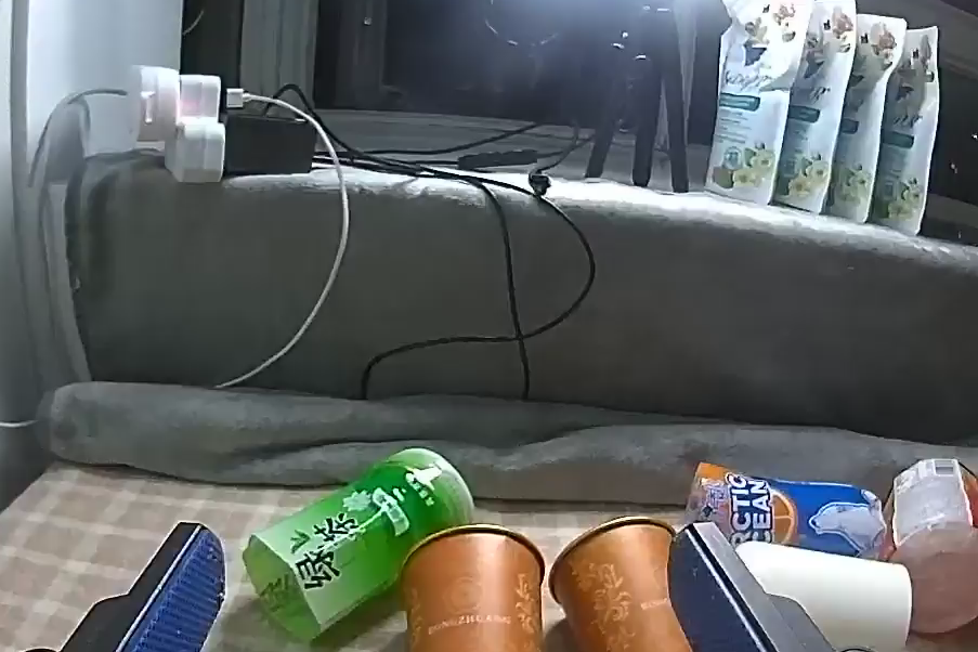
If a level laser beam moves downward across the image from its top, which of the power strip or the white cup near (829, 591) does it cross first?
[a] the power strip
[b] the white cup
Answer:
[a] the power strip
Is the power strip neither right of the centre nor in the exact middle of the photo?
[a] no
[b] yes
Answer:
[b] yes
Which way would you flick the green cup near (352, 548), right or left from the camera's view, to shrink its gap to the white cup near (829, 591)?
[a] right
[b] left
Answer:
[a] right
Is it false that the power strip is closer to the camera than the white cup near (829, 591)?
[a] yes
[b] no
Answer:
[a] yes
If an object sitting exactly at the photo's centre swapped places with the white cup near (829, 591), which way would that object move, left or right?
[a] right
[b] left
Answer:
[a] right
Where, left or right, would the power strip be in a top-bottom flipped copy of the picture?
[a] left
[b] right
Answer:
[a] left
